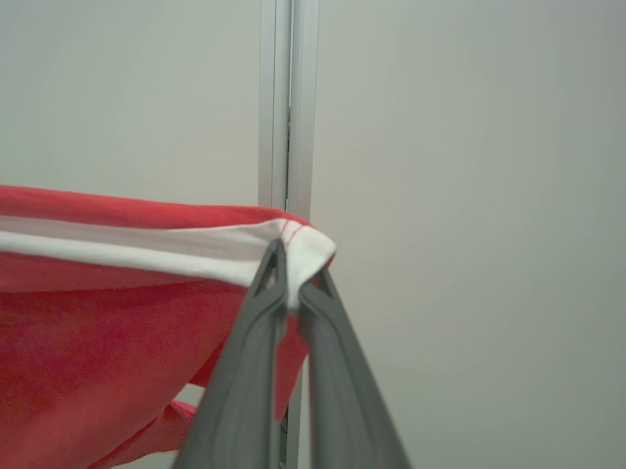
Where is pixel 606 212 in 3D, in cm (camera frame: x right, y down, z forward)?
(34.2, -2.6, 37.9)

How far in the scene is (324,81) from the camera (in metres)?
0.402

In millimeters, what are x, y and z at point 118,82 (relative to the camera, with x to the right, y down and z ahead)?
(-287, -225, 446)

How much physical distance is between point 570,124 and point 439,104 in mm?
148

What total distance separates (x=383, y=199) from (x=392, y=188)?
18 mm

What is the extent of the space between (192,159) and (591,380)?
23.88 inches

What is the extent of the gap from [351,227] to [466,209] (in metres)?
0.142

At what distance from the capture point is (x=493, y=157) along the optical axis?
0.388m

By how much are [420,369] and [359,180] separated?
270mm

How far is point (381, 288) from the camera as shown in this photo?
1.415 ft

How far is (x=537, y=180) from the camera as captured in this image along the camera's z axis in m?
0.385

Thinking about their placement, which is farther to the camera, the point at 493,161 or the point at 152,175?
the point at 152,175

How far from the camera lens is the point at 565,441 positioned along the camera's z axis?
0.429 metres

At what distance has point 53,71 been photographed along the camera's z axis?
1.501ft

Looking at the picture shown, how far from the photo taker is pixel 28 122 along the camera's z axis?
1.559 ft

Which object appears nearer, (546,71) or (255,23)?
(546,71)

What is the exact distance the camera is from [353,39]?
1.284ft

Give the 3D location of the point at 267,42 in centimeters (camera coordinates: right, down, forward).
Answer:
(-6.1, -25.3, 41.1)

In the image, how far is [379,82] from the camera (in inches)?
15.51

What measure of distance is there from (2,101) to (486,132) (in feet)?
2.382

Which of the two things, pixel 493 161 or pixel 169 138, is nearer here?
pixel 493 161
